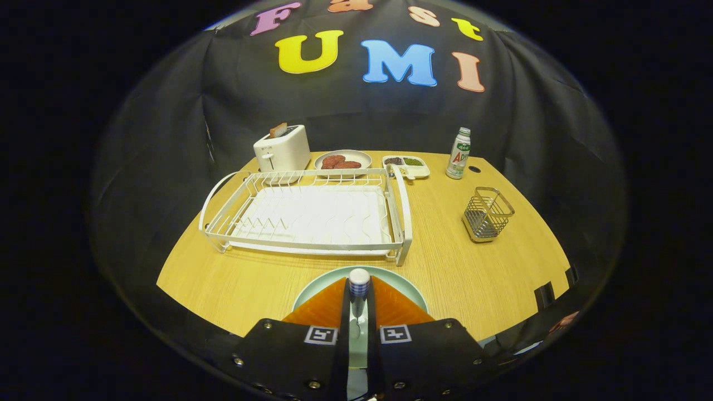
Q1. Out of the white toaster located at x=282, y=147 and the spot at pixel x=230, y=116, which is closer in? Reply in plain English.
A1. Of the spot at pixel x=230, y=116 and the white toaster located at x=282, y=147, the one nearer the lens is the white toaster located at x=282, y=147.

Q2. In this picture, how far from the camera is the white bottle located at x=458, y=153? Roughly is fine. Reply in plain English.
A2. The camera sees the white bottle located at x=458, y=153 at a depth of 20 inches.

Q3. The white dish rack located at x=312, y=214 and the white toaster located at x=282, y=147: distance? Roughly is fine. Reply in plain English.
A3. Measured point to point, the white dish rack located at x=312, y=214 and the white toaster located at x=282, y=147 are 9 inches apart.

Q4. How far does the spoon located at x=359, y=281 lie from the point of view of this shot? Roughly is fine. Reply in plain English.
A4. As far as I can tell, the spoon located at x=359, y=281 is 4 inches from the camera.

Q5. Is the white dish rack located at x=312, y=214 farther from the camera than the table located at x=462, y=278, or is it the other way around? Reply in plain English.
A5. Of the white dish rack located at x=312, y=214 and the table located at x=462, y=278, the one farther from the camera is the white dish rack.

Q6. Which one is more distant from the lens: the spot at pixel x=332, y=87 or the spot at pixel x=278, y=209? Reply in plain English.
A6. Depth comparison of the spot at pixel x=332, y=87 and the spot at pixel x=278, y=209: the farther is the spot at pixel x=332, y=87.

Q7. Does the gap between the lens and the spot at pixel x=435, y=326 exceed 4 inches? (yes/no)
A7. No.

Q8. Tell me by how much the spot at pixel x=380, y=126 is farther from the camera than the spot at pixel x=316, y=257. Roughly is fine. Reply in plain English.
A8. Behind the spot at pixel x=316, y=257, at a greater camera distance, sits the spot at pixel x=380, y=126, by 18 inches.

